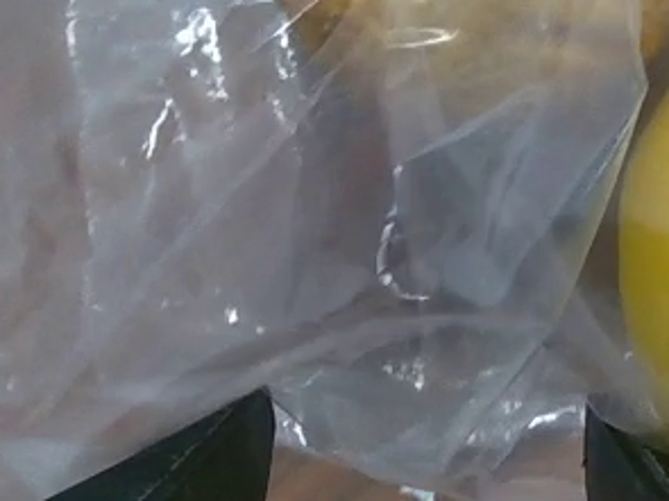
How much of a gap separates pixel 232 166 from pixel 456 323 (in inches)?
1.86

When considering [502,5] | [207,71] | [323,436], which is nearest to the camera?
[502,5]

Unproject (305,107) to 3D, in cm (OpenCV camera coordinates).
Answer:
(-0.4, -2.4, 15.1)

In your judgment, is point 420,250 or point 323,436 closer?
point 420,250

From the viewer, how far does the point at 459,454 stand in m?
0.169

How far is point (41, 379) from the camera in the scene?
7.02 inches

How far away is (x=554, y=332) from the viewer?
0.464 ft

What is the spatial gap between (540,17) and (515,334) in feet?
0.169

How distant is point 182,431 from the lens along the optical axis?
0.125 m

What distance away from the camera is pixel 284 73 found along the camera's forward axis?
0.150 metres

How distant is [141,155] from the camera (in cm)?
16.0

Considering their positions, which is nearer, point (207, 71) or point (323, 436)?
point (207, 71)

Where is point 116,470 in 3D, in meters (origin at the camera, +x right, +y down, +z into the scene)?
(-0.025, 0.026, 0.110)

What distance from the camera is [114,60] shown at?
15.5 centimetres

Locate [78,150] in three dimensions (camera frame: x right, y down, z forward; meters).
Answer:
(-0.044, -0.017, 0.162)

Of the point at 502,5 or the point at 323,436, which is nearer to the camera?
the point at 502,5

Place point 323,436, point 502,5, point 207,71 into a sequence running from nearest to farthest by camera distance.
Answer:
point 502,5 < point 207,71 < point 323,436

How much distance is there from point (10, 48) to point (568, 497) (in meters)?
0.131

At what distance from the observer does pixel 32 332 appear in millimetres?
176

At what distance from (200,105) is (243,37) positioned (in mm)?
14

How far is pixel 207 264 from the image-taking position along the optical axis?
0.163 meters

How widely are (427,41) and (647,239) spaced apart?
0.047 meters
